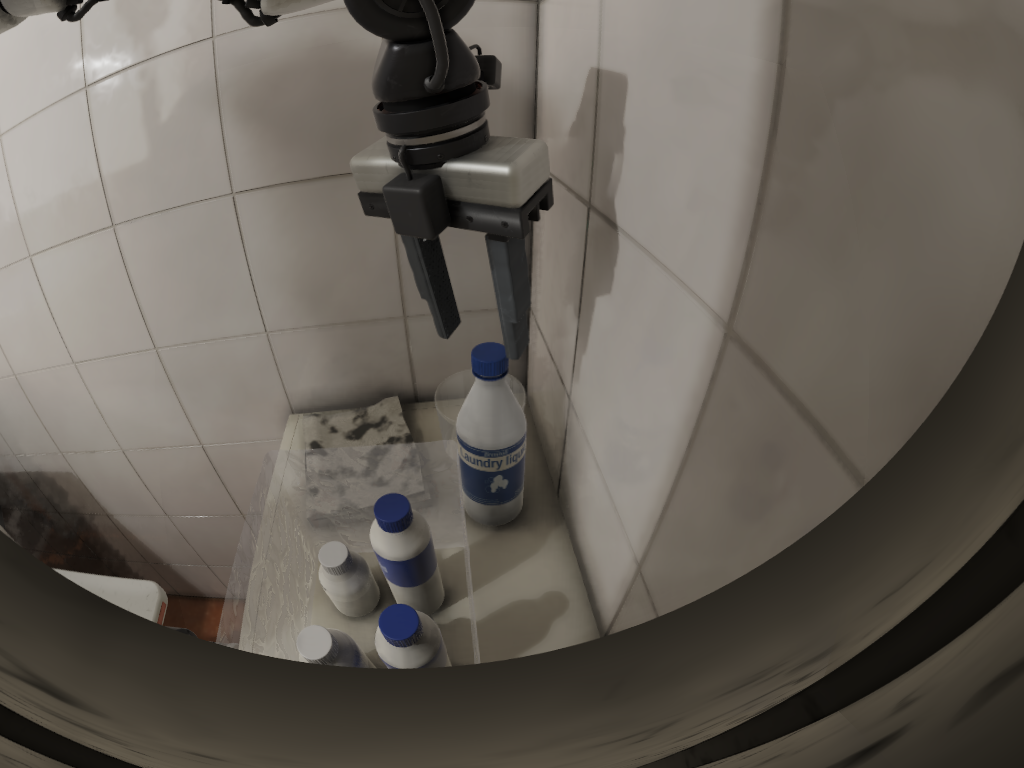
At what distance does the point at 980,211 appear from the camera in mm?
63

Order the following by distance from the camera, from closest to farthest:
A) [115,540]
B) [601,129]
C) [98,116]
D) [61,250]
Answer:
[601,129] < [98,116] < [61,250] < [115,540]

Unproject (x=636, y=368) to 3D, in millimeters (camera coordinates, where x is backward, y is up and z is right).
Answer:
(-300, 10, 84)

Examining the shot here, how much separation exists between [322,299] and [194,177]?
24.6 cm

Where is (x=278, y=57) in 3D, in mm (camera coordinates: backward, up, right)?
(-375, 371, -265)

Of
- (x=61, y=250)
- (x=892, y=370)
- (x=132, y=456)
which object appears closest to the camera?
(x=892, y=370)

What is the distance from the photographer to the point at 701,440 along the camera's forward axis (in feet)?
0.729

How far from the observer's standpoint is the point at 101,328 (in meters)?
0.507

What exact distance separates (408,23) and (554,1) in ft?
0.946

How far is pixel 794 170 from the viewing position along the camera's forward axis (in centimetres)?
13.0

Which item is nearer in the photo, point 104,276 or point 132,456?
point 104,276

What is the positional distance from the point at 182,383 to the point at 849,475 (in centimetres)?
80.3

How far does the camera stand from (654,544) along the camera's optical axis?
0.286 m

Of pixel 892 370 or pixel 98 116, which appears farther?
pixel 98 116

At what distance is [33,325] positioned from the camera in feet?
1.514

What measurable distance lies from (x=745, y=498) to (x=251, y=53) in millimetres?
617

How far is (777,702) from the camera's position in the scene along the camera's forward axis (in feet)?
0.407

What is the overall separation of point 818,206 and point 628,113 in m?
0.175

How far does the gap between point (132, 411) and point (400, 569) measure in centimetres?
64.0

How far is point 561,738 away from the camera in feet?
0.121

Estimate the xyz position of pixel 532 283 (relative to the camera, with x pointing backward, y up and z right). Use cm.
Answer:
(-60.7, 13.6, 2.8)

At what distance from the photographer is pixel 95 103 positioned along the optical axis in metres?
0.324

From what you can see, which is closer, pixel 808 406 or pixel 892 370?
pixel 892 370
